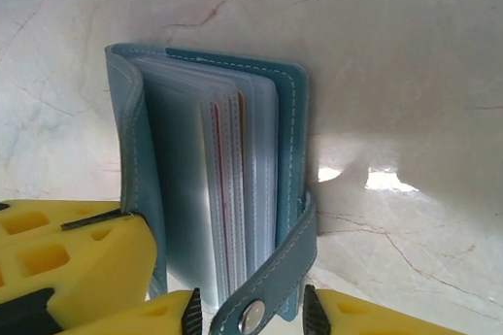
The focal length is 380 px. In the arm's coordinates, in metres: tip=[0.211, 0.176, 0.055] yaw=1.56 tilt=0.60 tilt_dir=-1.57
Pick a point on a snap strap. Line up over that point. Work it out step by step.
Snap strap: pixel (275, 266)
Going straight down, the gripper lands at: (282, 273)
Offset right in the image ≈ -0.003 m
Offset up in the image ≈ 0.000 m
Image right, in the arm's axes = (cos(yaw), sin(yaw)) = (cos(1.56), sin(1.56)) = (0.011, 1.000)
Image up, in the arm's axes = (-sin(yaw), cos(yaw)) = (-1.000, 0.011)
Move = offset right * image right + offset up * image up = -0.003 * (0.011, 1.000) + 0.000 * (-1.000, 0.011) = (0.000, -0.003) m
Goal = tip + move = (0.211, 0.176) + (0.000, -0.003) = (0.211, 0.173) m
Distance to move = sqrt(0.000^2 + (-0.003)^2) = 0.003 m
Lined up already (within 0.02 m)? 0.003 < 0.02, so yes
